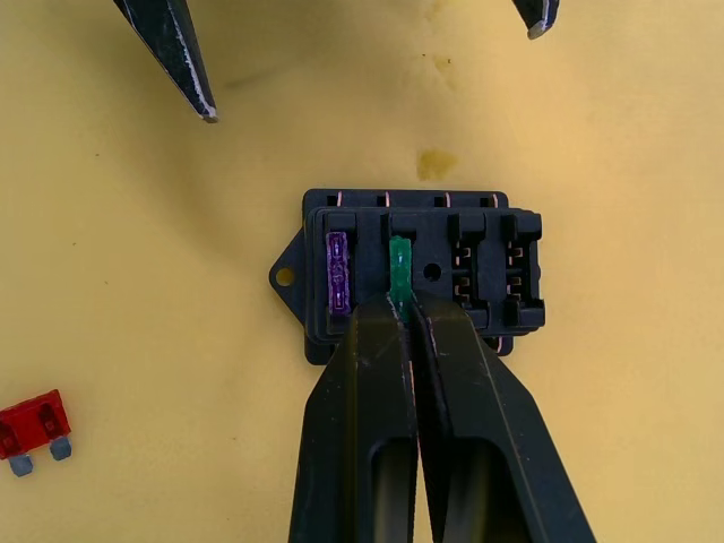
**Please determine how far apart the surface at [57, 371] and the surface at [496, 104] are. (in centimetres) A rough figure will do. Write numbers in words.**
Sixteen centimetres

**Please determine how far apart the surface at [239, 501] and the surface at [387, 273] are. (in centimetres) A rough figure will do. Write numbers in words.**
Eight centimetres

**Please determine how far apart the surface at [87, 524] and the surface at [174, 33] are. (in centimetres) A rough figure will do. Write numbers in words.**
Thirteen centimetres

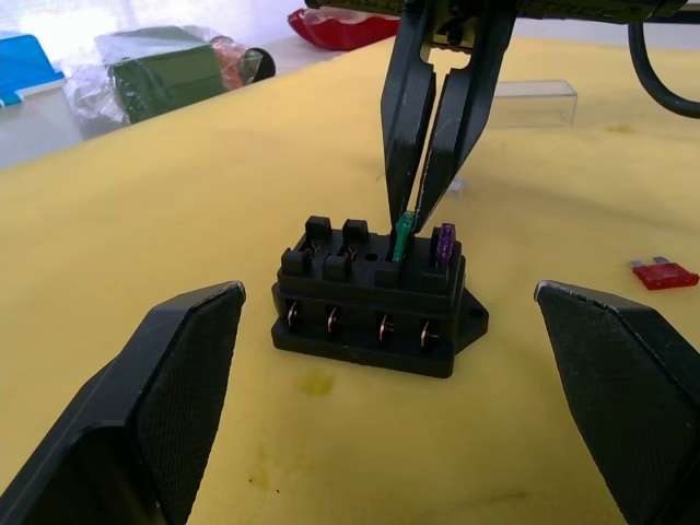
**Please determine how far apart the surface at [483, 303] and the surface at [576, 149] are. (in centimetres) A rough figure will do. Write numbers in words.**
Seventeen centimetres

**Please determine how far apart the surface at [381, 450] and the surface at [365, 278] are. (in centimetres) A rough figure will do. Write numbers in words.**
Five centimetres

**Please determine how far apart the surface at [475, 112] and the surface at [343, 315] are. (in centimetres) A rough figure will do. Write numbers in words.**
Eight centimetres

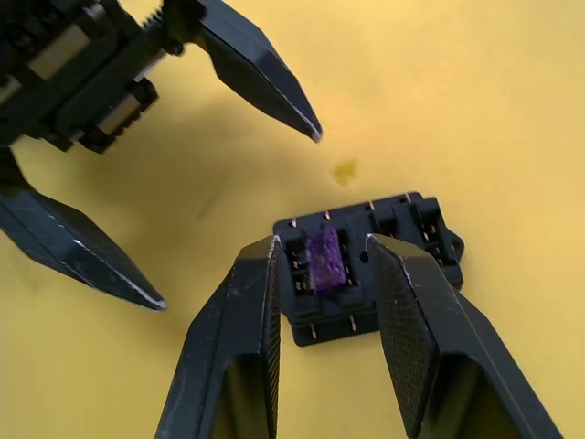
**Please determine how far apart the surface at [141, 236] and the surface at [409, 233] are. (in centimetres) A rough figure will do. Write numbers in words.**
Twelve centimetres

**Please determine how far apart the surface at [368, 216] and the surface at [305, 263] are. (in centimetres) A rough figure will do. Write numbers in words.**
Three centimetres

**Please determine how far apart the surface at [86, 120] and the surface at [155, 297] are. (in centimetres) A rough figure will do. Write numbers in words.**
Eight centimetres

